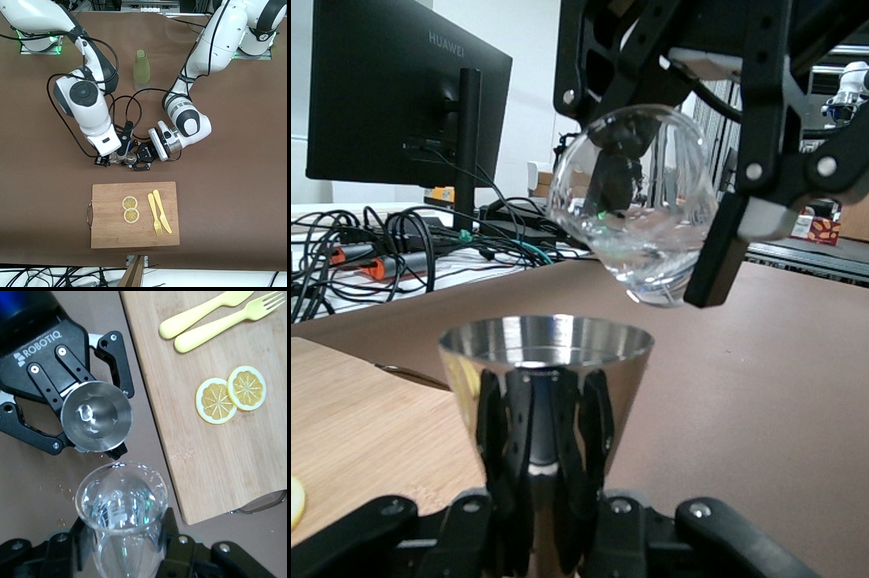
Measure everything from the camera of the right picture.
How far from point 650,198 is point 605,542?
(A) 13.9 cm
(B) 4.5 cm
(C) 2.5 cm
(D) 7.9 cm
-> (A)
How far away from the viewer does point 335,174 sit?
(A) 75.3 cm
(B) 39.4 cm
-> (A)
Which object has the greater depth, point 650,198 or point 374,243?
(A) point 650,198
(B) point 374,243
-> (B)
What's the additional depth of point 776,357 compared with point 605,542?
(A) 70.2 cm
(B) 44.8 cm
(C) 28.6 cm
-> (B)
